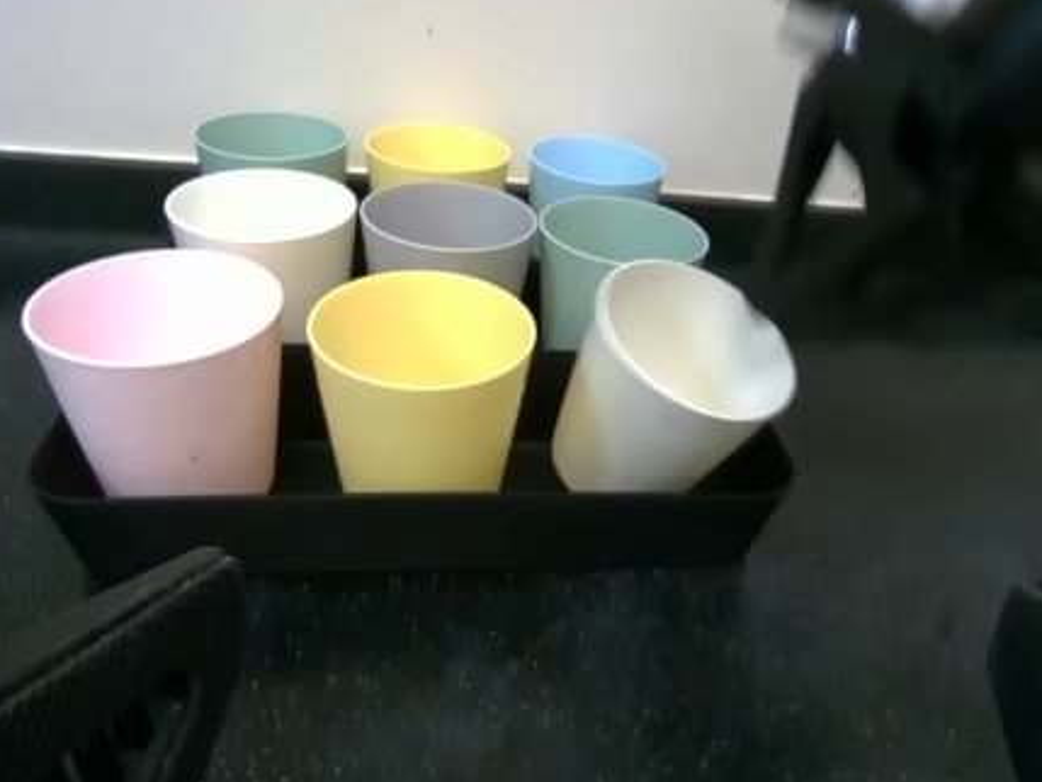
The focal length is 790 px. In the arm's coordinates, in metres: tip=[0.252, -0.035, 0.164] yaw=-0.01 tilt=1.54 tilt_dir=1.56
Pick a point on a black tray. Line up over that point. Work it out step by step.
Black tray: at (312, 528)
Spot straight below the gripper: below the image
Error right in the image ≈ -0.083 m
Error up in the image ≈ 0.129 m
Image right, in the arm's axes = (cos(yaw), sin(yaw)) = (cos(-0.01), sin(-0.01)) = (1.000, -0.010)
Image up, in the arm's axes = (-sin(yaw), cos(yaw)) = (0.010, 1.000)
Move = error right × image right + error up × image up = -0.083 × (1.000, -0.010) + 0.129 × (0.010, 1.000) = (-0.082, 0.130) m
New position = tip + move = (0.252, -0.035) + (-0.082, 0.130) = (0.170, 0.095) m
Length of the move = √((-0.082)² + 0.130²) = 0.154 m
Already lined up (within 0.02 m)? 0.154 ≥ 0.02, so no
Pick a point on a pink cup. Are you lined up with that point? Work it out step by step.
Pink cup: at (154, 324)
Spot straight below the gripper: below the image
Error right in the image ≈ -0.153 m
Error up in the image ≈ 0.170 m
Image right, in the arm's axes = (cos(yaw), sin(yaw)) = (cos(-0.01), sin(-0.01)) = (1.000, -0.010)
Image up, in the arm's axes = (-sin(yaw), cos(yaw)) = (0.010, 1.000)
Move = error right × image right + error up × image up = -0.153 × (1.000, -0.010) + 0.170 × (0.010, 1.000) = (-0.151, 0.172) m
New position = tip + move = (0.252, -0.035) + (-0.151, 0.172) = (0.101, 0.137) m
Length of the move = √((-0.151)² + 0.172²) = 0.229 m
Lined up (within 0.02 m)? 0.229 ≥ 0.02, so no
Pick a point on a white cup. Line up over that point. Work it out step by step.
White cup: at (683, 370)
Spot straight below the gripper: below the image
Error right in the image ≈ 0.036 m
Error up in the image ≈ 0.199 m
Image right, in the arm's axes = (cos(yaw), sin(yaw)) = (cos(-0.01), sin(-0.01)) = (1.000, -0.010)
Image up, in the arm's axes = (-sin(yaw), cos(yaw)) = (0.010, 1.000)
Move = error right × image right + error up × image up = 0.036 × (1.000, -0.010) + 0.199 × (0.010, 1.000) = (0.038, 0.199) m
New position = tip + move = (0.252, -0.035) + (0.038, 0.199) = (0.290, 0.164) m
Length of the move = √(0.038² + 0.199²) = 0.203 m
Already lined up (within 0.02 m)? 0.203 ≥ 0.02, so no
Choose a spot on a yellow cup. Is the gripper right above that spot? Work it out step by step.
Yellow cup: at (418, 331)
Spot straight below the gripper: below the image
Error right in the image ≈ -0.065 m
Error up in the image ≈ 0.196 m
Image right, in the arm's axes = (cos(yaw), sin(yaw)) = (cos(-0.01), sin(-0.01)) = (1.000, -0.010)
Image up, in the arm's axes = (-sin(yaw), cos(yaw)) = (0.010, 1.000)
Move = error right × image right + error up × image up = -0.065 × (1.000, -0.010) + 0.196 × (0.010, 1.000) = (-0.063, 0.197) m
New position = tip + move = (0.252, -0.035) + (-0.063, 0.197) = (0.189, 0.162) m
Length of the move = √((-0.063)² + 0.197²) = 0.207 m
Lined up (within 0.02 m)? 0.207 ≥ 0.02, so no
